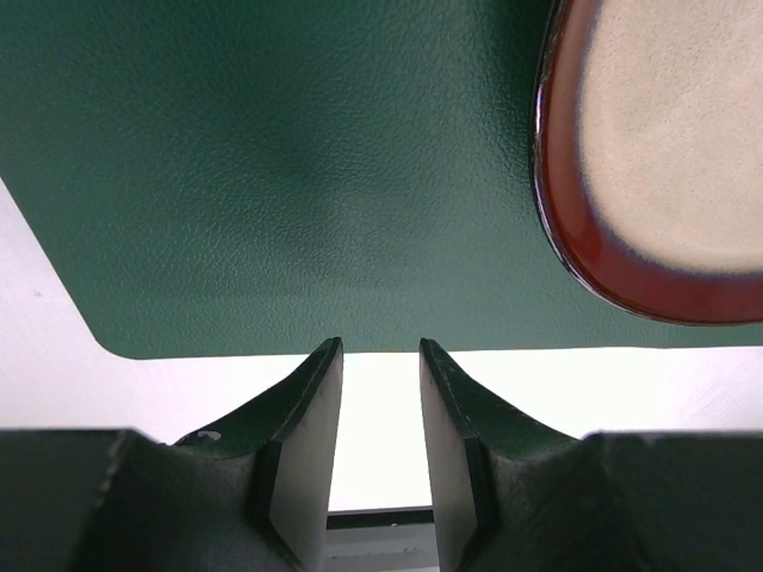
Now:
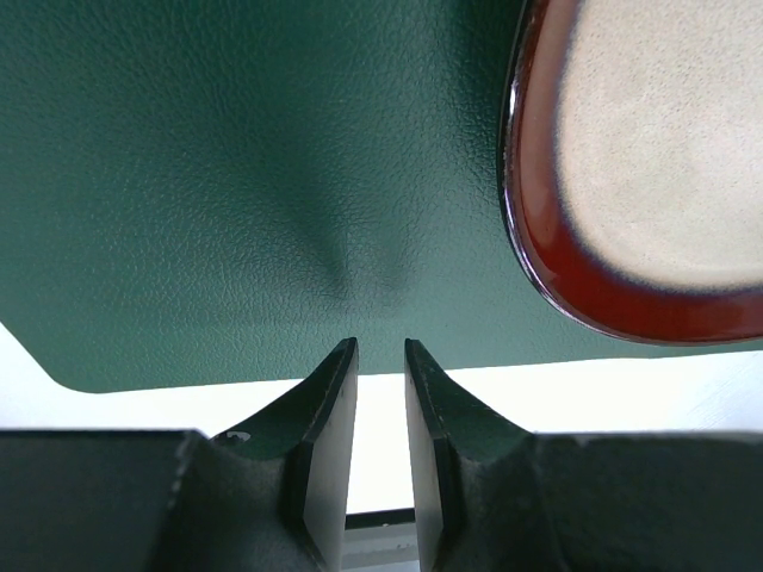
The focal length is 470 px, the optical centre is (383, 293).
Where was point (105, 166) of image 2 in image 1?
[176, 128]
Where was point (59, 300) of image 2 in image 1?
[115, 260]
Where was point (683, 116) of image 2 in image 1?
[693, 97]
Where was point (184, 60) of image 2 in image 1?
[258, 32]
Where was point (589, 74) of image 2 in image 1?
[610, 54]
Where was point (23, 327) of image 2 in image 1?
[79, 286]
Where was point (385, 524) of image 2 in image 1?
[394, 524]
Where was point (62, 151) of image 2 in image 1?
[141, 113]
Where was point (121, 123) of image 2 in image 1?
[196, 88]
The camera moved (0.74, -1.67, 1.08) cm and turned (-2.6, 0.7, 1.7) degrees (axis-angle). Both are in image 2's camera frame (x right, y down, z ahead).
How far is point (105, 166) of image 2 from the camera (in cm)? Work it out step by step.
In image 1: (176, 128)
Lens distortion: small
Without the rotation = (176, 128) rotated by (2.6, -0.7, -1.7) degrees = (160, 109)
Shift in y = 109 - 166 = -57 px
Pixels from centre = 109 - 293 = -184 px
Depth = (focal length * move down - pixels from centre * move ahead) / shift = (470 * (-1.67) - (-184) * 1.08) / (-57) = (-784.9 - (-198.72)) / (-57) = -586.18 / (-57) = 10.3 cm
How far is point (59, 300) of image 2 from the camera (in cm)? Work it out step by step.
In image 1: (115, 260)
Lens distortion: small
Without the rotation = (115, 260) rotated by (2.6, -0.7, -1.7) degrees = (105, 246)
Shift in y = 246 - 300 = -54 px
Pixels from centre = 246 - 293 = -47 px
Depth = (focal length * move down - pixels from centre * move ahead) / shift = (470 * (-1.67) - (-47) * 1.08) / (-54) = (-784.9 - (-50.76)) / (-54) = -734.14 / (-54) = 13.6 cm
